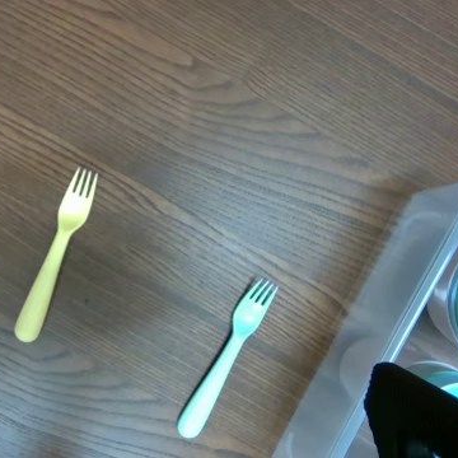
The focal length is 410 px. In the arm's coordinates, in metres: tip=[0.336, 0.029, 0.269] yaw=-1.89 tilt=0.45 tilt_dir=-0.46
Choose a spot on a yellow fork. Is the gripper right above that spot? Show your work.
Yellow fork: pixel (74, 208)
Spot straight below the gripper: (145, 265)
Offset right in the picture ≈ -0.063 m
Offset up in the picture ≈ 0.051 m
Picture right, in the arm's axes = (cos(yaw), sin(yaw)) = (cos(-1.89), sin(-1.89)) = (-0.314, -0.949)
Picture up, in the arm's axes = (-sin(yaw), cos(yaw)) = (0.949, -0.314)
Move = offset right · picture right + offset up · picture up = -0.063 · (-0.314, -0.949) + 0.051 · (0.949, -0.314) = (0.068, 0.044) m
Goal = tip + move = (0.336, 0.029) + (0.068, 0.044) = (0.404, 0.073) m
Distance to move = √(0.068² + 0.044²) = 0.081 m
Lined up (within 0.02 m)? 0.081 ≥ 0.02, so no
